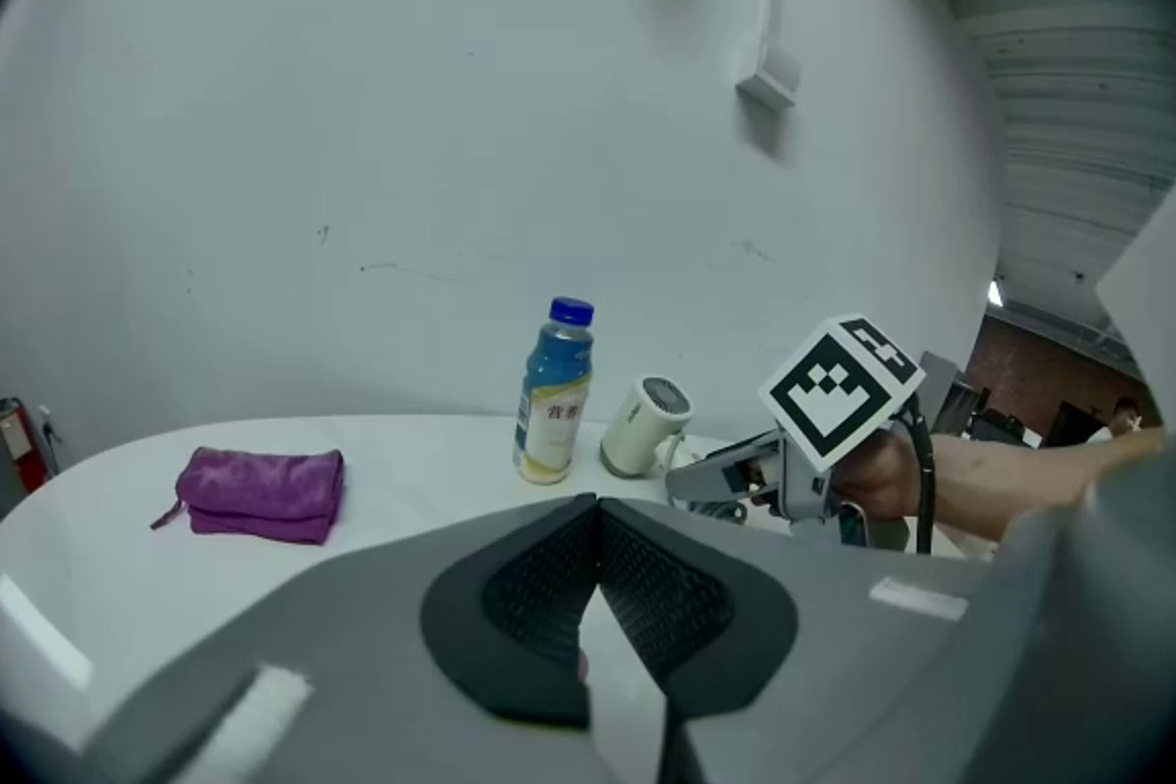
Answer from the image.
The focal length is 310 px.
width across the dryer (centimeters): 7.2
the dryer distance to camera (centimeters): 32.3
